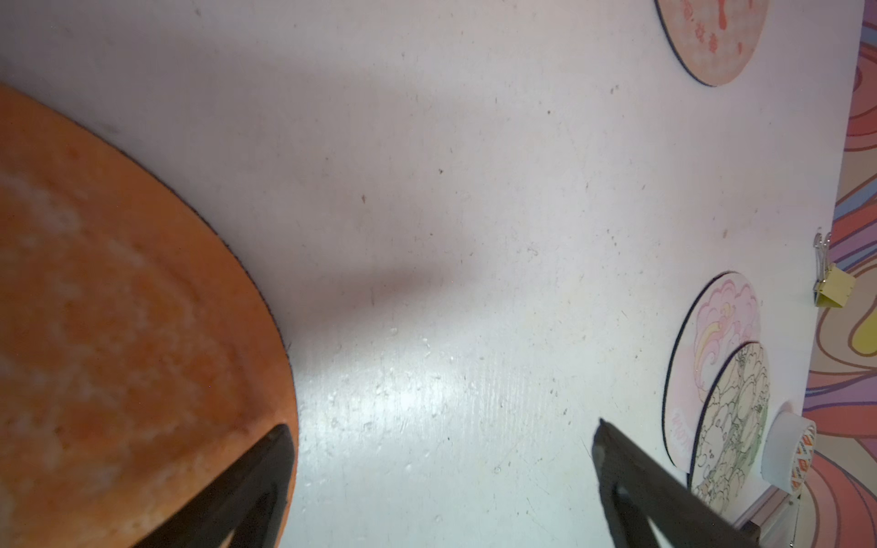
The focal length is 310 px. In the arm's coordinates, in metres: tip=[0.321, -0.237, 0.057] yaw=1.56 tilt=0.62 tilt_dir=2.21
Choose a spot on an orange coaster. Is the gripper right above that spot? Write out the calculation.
Orange coaster: at (118, 308)
Where the gripper would land: (389, 385)
Error right in the image ≈ -0.080 m
Error up in the image ≈ 0.041 m
Image right, in the arm's axes = (cos(yaw), sin(yaw)) = (cos(1.56), sin(1.56)) = (0.011, 1.000)
Image up, in the arm's axes = (-sin(yaw), cos(yaw)) = (-1.000, 0.011)
Move = error right × image right + error up × image up = -0.080 × (0.011, 1.000) + 0.041 × (-1.000, 0.011) = (-0.042, -0.080) m
Target = tip + move = (0.321, -0.237) + (-0.042, -0.080) = (0.279, -0.317) m
Distance to move = √((-0.042)² + (-0.080)²) = 0.090 m
Lined up (within 0.02 m)? 0.090 ≥ 0.02, so no
